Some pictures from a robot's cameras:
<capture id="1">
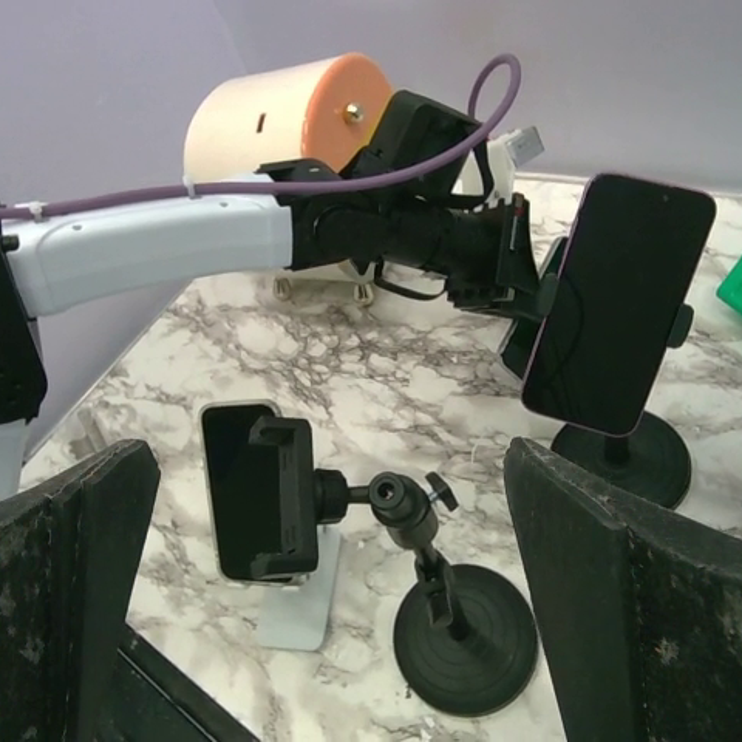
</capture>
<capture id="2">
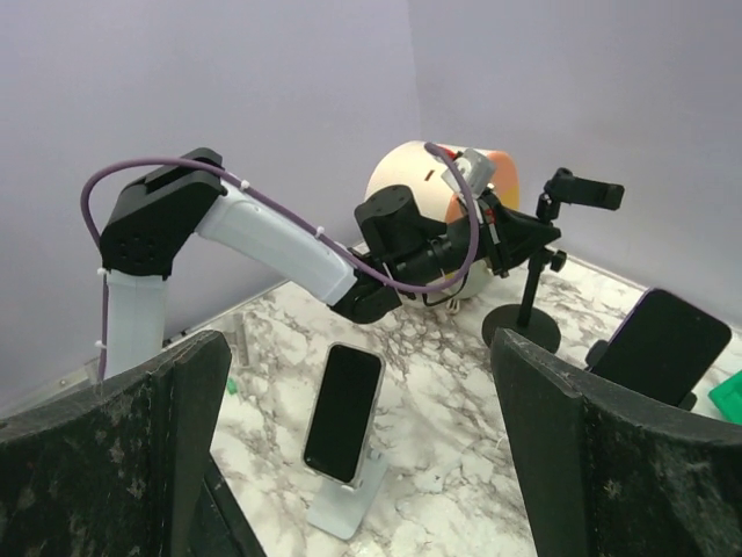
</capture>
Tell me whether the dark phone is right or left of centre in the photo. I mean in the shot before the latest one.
left
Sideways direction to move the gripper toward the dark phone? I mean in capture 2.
right
